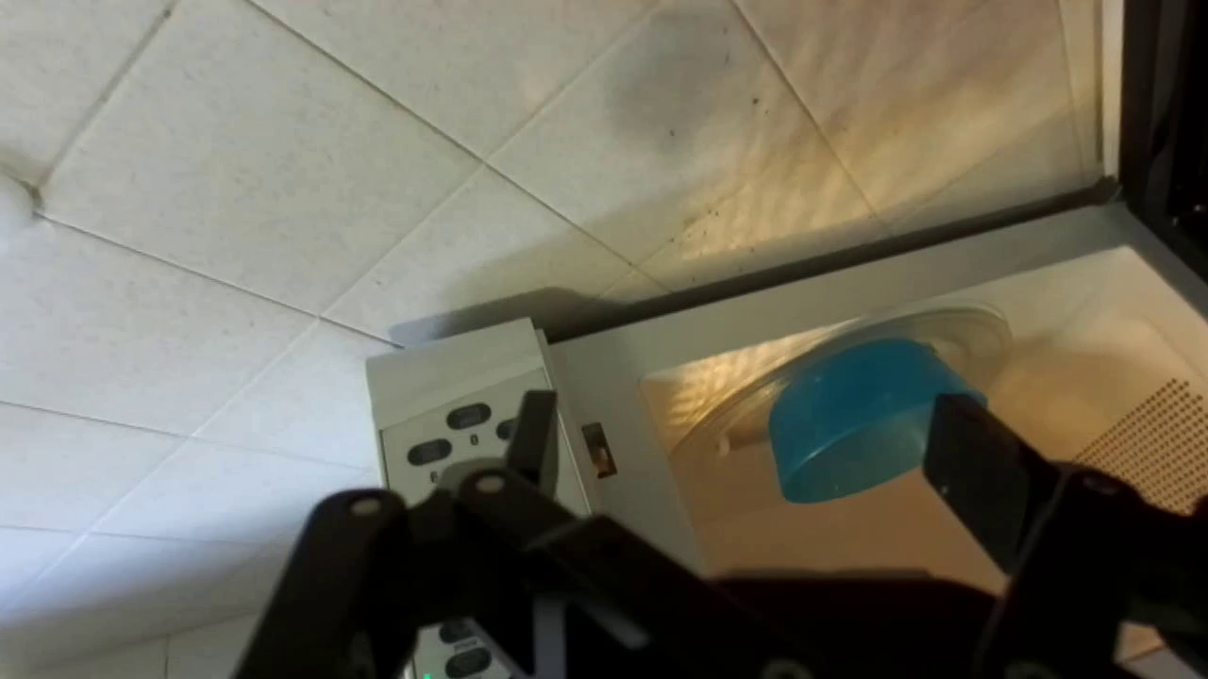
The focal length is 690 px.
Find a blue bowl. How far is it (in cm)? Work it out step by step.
Position in the image: (849, 415)
Edge pixels: (773, 455), (958, 374)
Size in the image = sqrt((958 - 773)^2 + (455 - 374)^2) = 202 px
Physical size: about 10.2 cm
Distance = focal length * physical size / size in the image = 690 * 10.2 / 202 = 34.8 cm
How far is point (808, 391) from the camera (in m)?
0.359
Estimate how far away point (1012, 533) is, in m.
0.128
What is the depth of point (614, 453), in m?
0.313
